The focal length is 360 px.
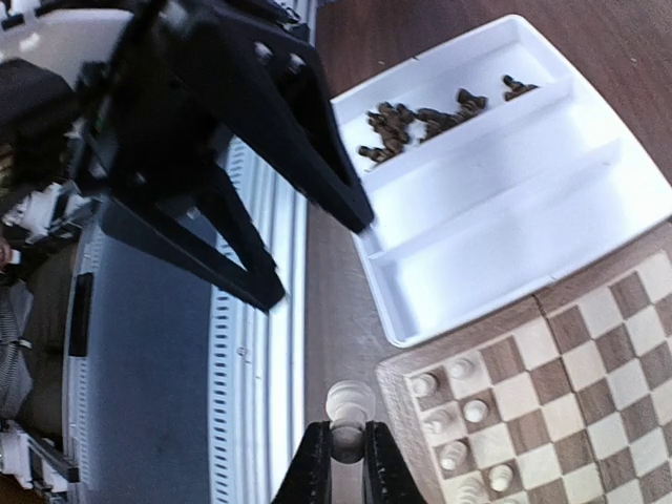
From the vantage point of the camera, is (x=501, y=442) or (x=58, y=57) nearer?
(x=58, y=57)

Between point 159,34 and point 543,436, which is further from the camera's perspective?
point 543,436

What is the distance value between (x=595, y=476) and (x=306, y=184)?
0.287 meters

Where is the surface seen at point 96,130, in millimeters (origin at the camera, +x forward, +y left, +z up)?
(106, 92, 44)

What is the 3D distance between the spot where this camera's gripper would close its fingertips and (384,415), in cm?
22.2

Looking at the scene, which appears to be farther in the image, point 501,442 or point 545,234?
point 545,234

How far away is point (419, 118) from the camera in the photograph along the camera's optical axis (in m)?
0.351

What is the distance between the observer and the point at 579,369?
0.706 ft

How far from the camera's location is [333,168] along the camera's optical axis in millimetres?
116

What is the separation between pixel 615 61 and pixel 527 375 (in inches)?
13.96

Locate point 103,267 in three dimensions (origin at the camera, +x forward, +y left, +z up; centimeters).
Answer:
(55.3, 43.6, -3.2)

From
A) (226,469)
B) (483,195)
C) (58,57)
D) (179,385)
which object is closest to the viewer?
(58,57)

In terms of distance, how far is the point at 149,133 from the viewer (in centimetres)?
11.0

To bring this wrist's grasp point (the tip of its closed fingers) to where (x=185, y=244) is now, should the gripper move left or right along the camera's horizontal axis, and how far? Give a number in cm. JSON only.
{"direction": "left", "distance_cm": 5.9}

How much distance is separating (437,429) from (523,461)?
2.92 inches

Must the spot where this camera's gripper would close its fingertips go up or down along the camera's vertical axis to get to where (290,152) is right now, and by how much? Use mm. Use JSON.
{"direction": "up", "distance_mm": 82}

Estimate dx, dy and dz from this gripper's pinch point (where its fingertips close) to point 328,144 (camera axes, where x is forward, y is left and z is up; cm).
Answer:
(2.7, 0.6, 9.1)

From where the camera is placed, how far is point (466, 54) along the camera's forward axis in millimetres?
342

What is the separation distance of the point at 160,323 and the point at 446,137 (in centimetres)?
42.4

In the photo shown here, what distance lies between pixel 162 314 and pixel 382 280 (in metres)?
0.316

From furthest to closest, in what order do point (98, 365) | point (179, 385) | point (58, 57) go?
point (98, 365) > point (179, 385) > point (58, 57)

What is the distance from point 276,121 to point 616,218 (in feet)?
0.986

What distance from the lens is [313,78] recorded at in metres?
0.122

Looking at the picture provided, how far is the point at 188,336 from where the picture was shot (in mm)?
411

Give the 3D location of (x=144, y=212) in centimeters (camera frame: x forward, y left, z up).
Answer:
(11.9, 7.3, 1.4)

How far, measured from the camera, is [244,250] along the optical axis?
0.144 m

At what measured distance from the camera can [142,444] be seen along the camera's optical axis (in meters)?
0.399
